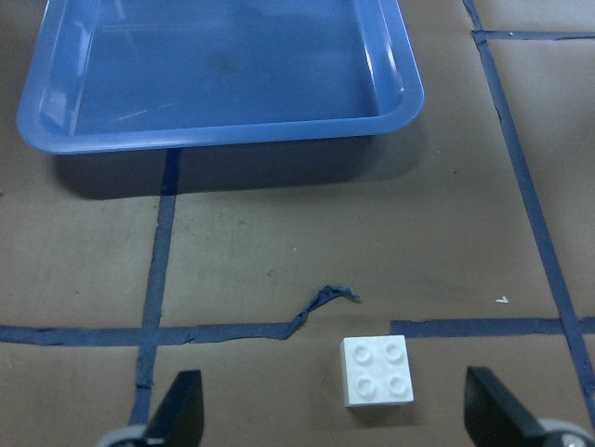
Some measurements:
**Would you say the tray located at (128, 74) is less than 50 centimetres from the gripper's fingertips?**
yes

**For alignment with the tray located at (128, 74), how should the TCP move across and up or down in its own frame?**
left by 14.4 centimetres, up by 15.2 centimetres

